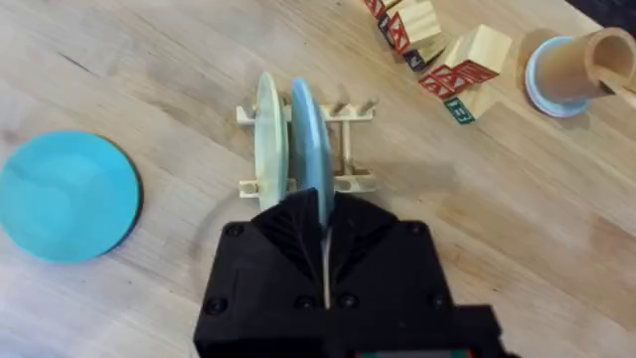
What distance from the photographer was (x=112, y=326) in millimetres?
325

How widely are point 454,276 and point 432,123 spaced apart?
156 millimetres

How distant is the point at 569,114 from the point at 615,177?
0.303 ft

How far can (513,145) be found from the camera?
1.236 ft

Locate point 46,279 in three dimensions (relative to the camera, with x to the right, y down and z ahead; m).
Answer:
(-0.243, 0.094, 0.319)

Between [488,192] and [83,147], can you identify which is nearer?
[83,147]

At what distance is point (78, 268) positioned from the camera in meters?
0.32

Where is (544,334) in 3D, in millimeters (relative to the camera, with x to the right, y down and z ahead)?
(232, 169, 379)

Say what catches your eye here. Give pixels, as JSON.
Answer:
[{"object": "cream plate", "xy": [265, 125]}]

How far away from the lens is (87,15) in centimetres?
32.5

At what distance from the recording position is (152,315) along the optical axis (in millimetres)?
330

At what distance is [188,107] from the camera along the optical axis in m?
0.34

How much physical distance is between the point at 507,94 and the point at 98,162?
0.40m

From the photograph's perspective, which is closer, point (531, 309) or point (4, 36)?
point (4, 36)

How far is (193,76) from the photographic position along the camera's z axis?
33.6cm

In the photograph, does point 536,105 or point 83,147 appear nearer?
point 83,147

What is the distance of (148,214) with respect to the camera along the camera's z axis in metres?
0.33

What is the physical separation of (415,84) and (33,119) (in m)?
0.35
